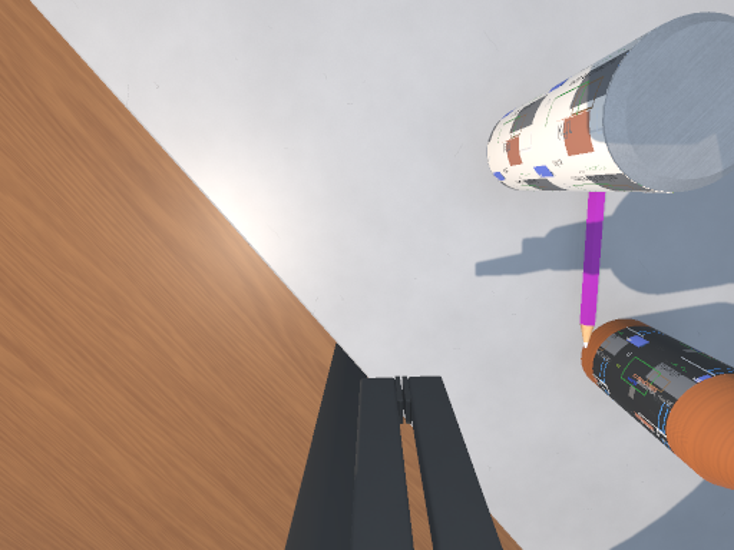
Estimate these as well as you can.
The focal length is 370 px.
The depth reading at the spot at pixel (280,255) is 26.2 centimeters.
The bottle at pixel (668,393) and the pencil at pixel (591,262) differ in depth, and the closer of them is the bottle.
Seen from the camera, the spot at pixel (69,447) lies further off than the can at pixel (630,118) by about 101.0 centimeters.
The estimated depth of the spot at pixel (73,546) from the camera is 121.1 centimeters.
